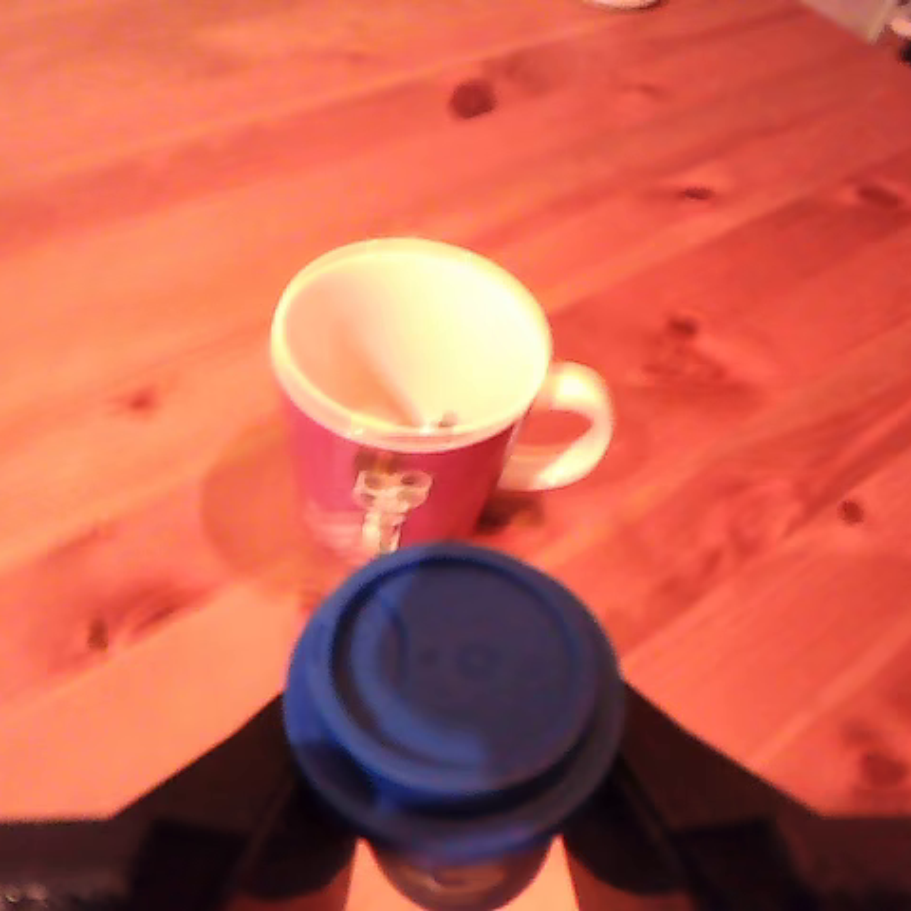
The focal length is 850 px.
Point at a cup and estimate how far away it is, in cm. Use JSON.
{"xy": [452, 706], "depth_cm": 8.3}
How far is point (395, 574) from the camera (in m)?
0.095
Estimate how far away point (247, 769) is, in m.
0.086
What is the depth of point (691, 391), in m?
0.384
